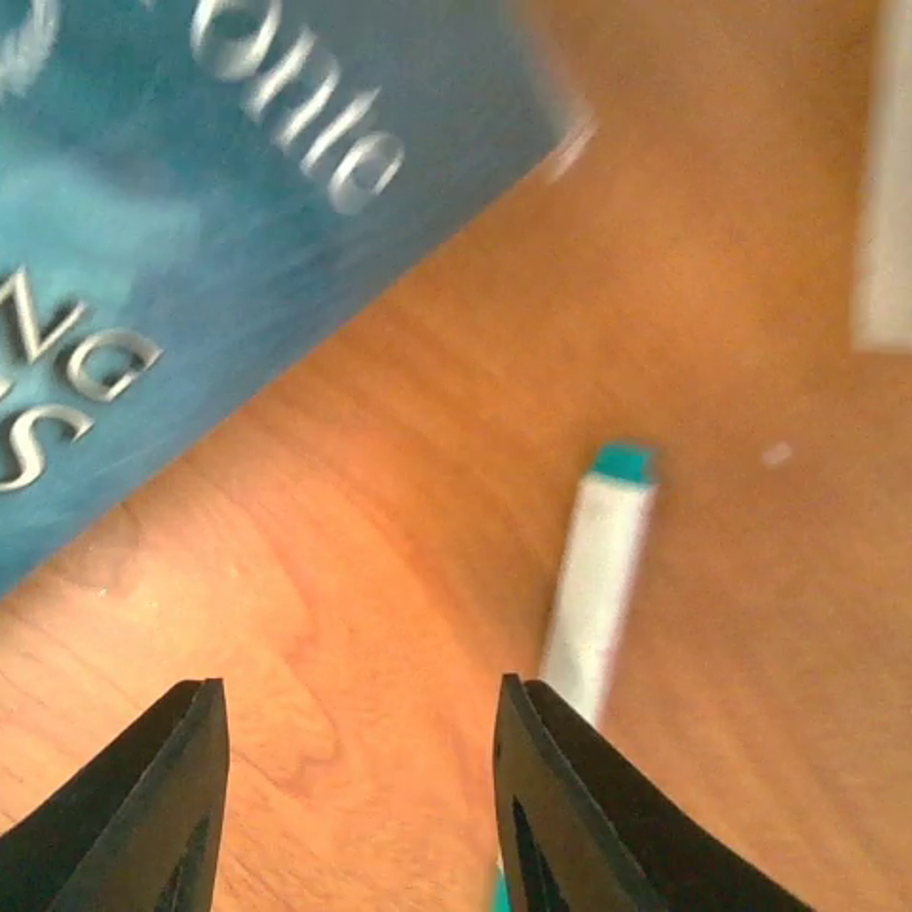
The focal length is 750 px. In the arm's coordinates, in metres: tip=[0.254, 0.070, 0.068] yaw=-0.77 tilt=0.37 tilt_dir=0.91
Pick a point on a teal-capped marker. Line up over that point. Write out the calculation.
Teal-capped marker: pixel (595, 569)
Where the gripper would land: (375, 588)
Gap right in the picture ≈ 0.043 m
Gap up in the picture ≈ 0.007 m
Picture right, in the arm's axes = (cos(yaw), sin(yaw)) = (cos(-0.77), sin(-0.77)) = (0.718, -0.696)
Picture up, in the arm's axes = (-sin(yaw), cos(yaw)) = (0.696, 0.718)
Move = gap right × picture right + gap up × picture up = 0.043 × (0.718, -0.696) + 0.007 × (0.696, 0.718) = (0.036, -0.025) m
Goal = tip + move = (0.254, 0.070) + (0.036, -0.025) = (0.290, 0.045) m
Length of the move = √(0.036² + (-0.025)²) = 0.044 m
Lined up before the move (within 0.02 m)? 0.044 ≥ 0.02, so no
